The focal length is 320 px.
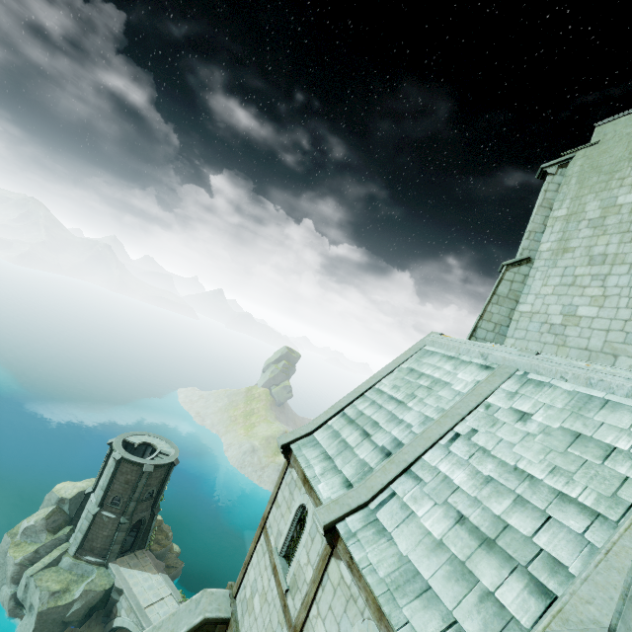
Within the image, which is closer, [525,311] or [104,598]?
[525,311]

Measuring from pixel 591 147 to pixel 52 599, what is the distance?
158 ft

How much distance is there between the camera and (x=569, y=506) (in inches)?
221

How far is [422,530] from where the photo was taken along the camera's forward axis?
6.50 metres

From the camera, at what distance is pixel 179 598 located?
3020 cm

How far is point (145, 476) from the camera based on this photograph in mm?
32031

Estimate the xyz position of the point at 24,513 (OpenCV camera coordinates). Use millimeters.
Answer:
(-43546, 29399, 47156)

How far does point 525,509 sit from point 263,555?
28.1ft

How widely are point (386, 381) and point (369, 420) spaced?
1.96 metres

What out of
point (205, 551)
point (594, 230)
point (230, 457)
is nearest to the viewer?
point (594, 230)

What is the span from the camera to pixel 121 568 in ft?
102

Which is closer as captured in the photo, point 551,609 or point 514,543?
point 551,609

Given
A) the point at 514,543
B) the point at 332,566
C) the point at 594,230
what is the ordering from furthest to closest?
the point at 594,230, the point at 332,566, the point at 514,543

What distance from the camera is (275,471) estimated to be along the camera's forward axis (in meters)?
68.4

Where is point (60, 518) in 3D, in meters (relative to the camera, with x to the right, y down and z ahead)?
(-26.46, 21.03, 32.75)

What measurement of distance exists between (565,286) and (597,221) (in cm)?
240

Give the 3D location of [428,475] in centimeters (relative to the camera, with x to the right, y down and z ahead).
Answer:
(268, 381, 755)

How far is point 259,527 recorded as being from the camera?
11383 mm

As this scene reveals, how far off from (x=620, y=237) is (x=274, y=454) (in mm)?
73844

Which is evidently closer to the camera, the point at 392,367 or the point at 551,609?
the point at 551,609

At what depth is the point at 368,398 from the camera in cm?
1152

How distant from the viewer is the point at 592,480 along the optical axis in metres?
5.77

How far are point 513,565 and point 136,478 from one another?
36.6 m
